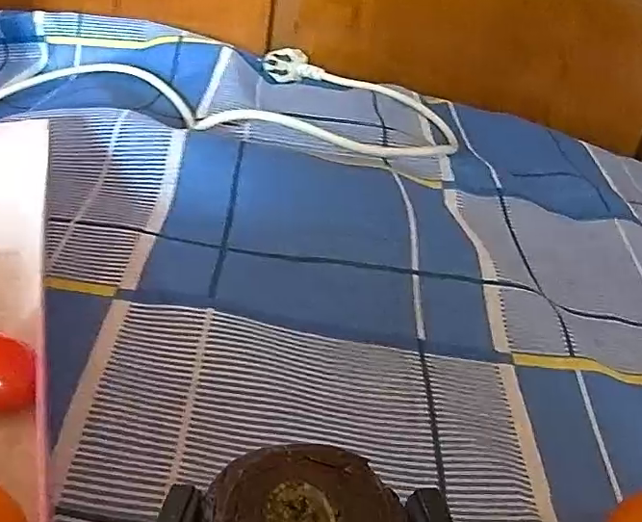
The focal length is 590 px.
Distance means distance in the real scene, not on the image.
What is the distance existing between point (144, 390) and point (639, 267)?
31.5 cm

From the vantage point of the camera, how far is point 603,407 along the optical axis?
24.3cm

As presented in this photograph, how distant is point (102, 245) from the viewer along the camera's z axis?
0.27 meters

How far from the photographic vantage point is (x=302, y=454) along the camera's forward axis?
109 mm

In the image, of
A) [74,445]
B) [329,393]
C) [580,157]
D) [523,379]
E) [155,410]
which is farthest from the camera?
[580,157]

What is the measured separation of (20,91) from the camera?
389 mm

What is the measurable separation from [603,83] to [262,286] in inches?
16.83

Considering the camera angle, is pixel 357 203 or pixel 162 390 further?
pixel 357 203

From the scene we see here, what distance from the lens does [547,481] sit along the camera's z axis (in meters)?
0.20

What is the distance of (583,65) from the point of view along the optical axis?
50.0cm

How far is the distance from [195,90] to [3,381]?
310 mm

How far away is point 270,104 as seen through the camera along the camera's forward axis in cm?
42.5

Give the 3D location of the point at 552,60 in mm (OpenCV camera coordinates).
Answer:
(212, -191, 499)

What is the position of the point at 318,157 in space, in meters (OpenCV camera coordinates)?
(-0.002, -0.062, 0.350)

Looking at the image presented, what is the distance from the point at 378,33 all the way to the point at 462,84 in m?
0.09

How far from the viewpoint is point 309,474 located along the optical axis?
0.11 m

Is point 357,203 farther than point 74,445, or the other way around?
point 357,203

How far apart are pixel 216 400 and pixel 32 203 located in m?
0.15

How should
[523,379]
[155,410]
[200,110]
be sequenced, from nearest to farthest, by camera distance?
1. [155,410]
2. [523,379]
3. [200,110]

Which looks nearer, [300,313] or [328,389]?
[328,389]

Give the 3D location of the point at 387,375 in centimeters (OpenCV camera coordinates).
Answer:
(2.7, 4.6, 23.6)

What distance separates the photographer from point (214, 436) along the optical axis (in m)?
0.19

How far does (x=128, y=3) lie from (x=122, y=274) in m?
0.32
